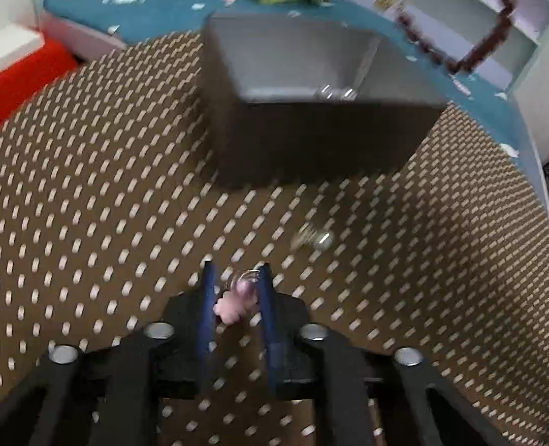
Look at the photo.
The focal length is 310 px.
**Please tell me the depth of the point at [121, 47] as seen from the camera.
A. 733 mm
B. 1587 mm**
A.

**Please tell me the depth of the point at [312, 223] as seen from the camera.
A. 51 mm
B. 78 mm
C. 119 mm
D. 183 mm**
D.

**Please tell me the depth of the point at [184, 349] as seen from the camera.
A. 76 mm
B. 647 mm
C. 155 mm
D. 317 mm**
A.

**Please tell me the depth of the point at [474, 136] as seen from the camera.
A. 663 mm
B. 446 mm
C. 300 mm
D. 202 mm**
C.

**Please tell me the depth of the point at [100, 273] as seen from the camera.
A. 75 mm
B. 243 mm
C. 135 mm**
C.

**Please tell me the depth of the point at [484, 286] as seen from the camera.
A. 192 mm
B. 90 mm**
A.

